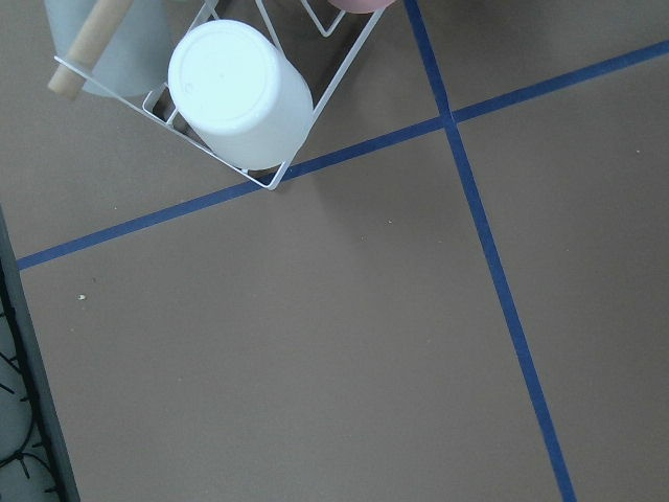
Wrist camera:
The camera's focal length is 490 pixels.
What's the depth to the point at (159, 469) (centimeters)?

Approximately 41.6cm.

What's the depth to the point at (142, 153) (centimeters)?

Approximately 42.0cm.

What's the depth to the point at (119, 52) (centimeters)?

Approximately 29.5cm.

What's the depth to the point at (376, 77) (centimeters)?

Approximately 39.4cm.

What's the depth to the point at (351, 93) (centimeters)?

Approximately 39.7cm.

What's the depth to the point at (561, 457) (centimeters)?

Approximately 37.3cm.

